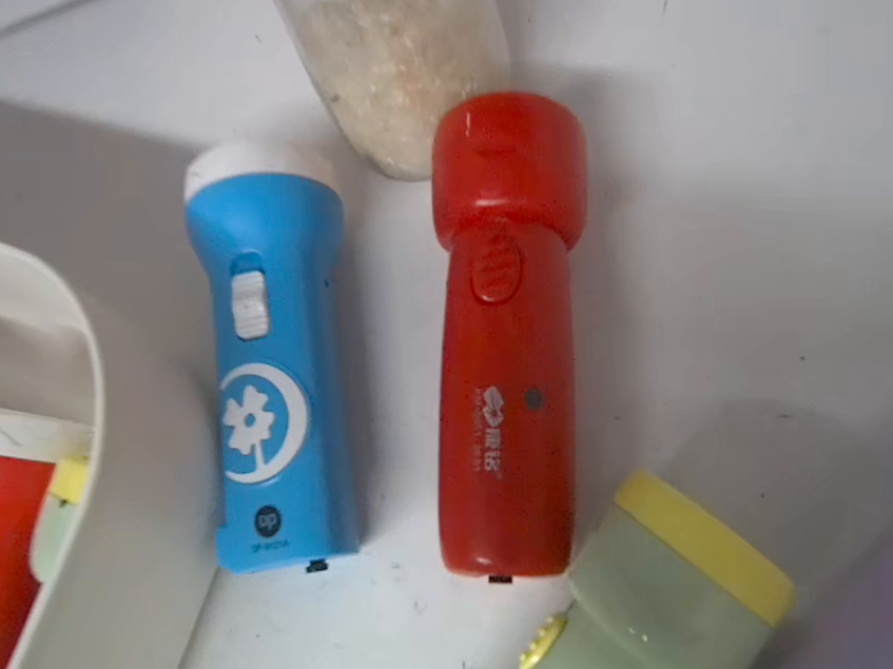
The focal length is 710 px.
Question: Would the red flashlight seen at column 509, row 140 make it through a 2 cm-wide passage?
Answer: No

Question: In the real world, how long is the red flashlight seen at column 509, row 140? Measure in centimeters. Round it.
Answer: Approximately 12 cm

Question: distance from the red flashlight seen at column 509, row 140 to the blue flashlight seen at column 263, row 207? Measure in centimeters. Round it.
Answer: Approximately 7 cm

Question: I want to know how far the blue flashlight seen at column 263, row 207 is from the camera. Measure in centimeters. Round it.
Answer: Approximately 20 cm

